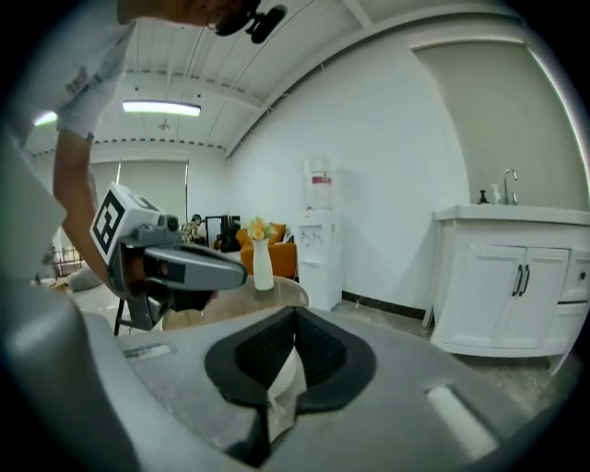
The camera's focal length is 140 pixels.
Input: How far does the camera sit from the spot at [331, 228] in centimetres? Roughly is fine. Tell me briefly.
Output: It's roughly 110 cm from the lens.
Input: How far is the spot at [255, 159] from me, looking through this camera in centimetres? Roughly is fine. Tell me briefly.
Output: That's 239 cm.
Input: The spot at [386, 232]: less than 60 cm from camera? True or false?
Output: false
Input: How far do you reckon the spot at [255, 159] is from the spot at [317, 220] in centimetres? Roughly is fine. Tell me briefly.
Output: Straight line: 209 cm.
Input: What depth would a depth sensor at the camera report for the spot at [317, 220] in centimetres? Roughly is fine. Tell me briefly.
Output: About 107 cm from the camera.
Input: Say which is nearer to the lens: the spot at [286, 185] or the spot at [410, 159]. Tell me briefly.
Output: The spot at [410, 159] is closer to the camera.
